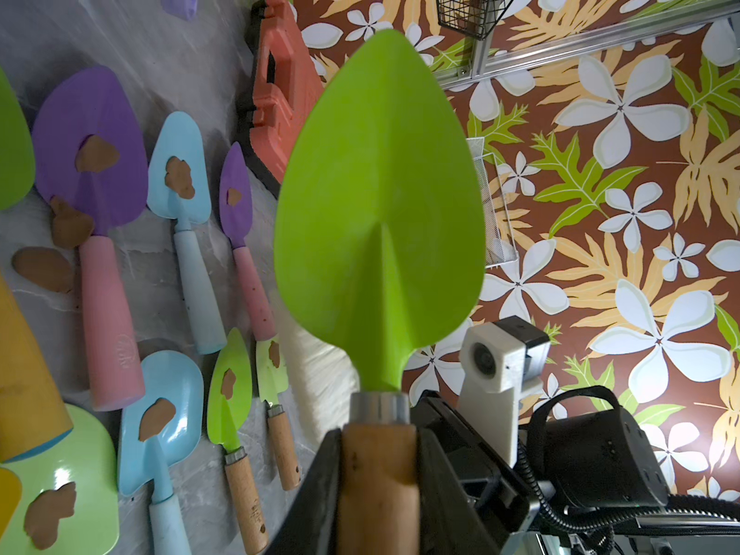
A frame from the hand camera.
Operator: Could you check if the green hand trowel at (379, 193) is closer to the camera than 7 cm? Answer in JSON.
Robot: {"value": false}
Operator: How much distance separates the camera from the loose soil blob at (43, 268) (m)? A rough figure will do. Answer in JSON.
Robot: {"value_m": 0.19}
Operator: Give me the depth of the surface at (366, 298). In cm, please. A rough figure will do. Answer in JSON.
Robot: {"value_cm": 10}
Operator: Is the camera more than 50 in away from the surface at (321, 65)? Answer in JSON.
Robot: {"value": false}
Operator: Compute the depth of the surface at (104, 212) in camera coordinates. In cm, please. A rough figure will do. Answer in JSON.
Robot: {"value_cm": 22}
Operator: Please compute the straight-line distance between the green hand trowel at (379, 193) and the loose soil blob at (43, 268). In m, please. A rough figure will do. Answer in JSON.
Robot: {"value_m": 0.21}
